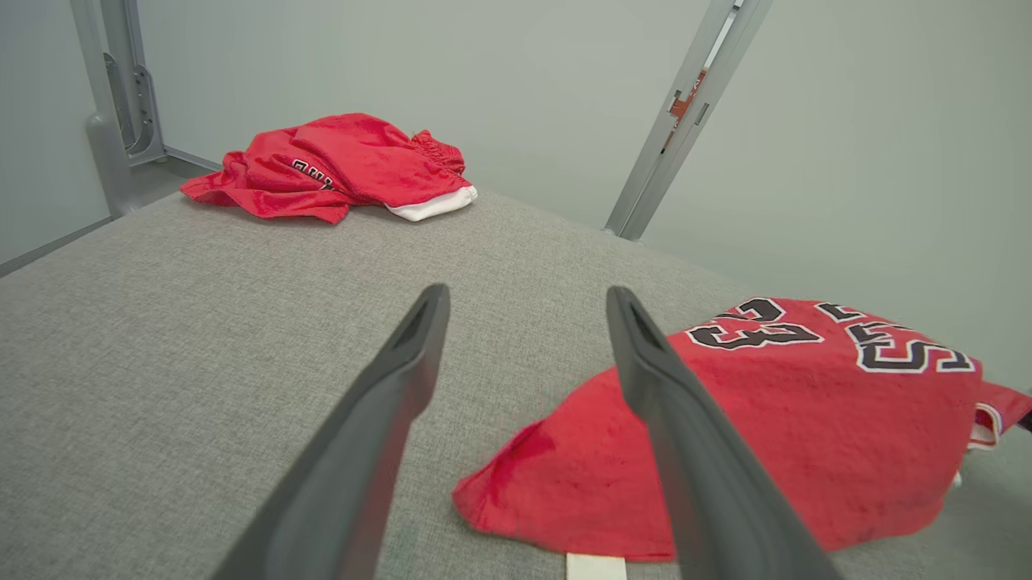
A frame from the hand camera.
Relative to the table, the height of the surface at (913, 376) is 7.0 centimeters.
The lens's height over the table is 18.1 centimeters.
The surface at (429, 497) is 0.0 centimeters above the table.
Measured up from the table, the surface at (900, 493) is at 2.9 centimeters.
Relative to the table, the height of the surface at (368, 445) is 11.6 centimeters.
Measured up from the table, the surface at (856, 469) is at 3.1 centimeters.
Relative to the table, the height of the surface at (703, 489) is 12.9 centimeters.
